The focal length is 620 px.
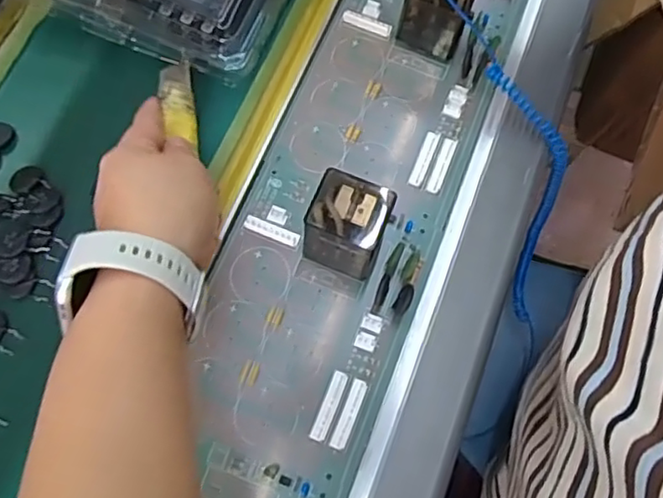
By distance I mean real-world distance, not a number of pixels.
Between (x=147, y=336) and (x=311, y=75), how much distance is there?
0.752 ft

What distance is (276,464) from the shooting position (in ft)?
1.162

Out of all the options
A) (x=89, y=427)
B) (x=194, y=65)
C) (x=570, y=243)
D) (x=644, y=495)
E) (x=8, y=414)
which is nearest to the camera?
(x=644, y=495)

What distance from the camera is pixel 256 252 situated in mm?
383

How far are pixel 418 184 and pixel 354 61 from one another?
9.8cm

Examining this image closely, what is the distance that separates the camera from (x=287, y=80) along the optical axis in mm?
413

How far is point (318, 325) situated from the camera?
0.372 metres

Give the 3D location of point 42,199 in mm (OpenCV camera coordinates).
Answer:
(-174, -30, 375)

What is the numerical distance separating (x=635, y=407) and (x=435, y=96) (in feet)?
0.818

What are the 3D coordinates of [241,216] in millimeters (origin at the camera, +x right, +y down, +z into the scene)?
(-56, -20, 387)

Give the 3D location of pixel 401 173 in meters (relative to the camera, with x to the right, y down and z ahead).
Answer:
(0.046, -0.049, 0.399)

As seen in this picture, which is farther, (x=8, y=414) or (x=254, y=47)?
(x=254, y=47)

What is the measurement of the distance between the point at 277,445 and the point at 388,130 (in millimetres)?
208

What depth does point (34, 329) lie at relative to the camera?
14.21 inches

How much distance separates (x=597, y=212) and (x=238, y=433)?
0.731 m

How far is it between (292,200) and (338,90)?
8.6cm

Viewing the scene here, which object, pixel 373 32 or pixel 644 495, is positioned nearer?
pixel 644 495

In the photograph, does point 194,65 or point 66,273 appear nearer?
point 66,273

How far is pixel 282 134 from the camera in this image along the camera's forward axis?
41.0cm

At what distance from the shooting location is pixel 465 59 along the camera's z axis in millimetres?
413

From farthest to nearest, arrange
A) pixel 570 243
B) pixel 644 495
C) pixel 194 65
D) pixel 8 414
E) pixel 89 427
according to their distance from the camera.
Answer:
pixel 570 243, pixel 194 65, pixel 8 414, pixel 89 427, pixel 644 495

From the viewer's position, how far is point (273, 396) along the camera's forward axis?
0.361m

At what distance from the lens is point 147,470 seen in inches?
9.60
